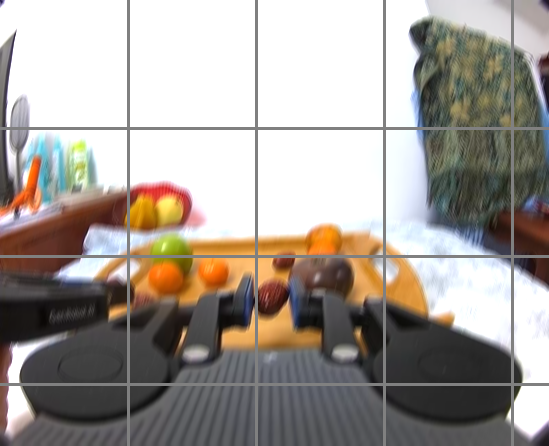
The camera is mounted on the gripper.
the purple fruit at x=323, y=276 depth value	22 centimetres
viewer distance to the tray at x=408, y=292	21 centimetres
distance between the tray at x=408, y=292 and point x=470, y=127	61 centimetres
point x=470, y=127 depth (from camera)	52 centimetres
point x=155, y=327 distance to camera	7 centimetres
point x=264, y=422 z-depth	4 centimetres
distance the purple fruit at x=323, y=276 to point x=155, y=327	18 centimetres
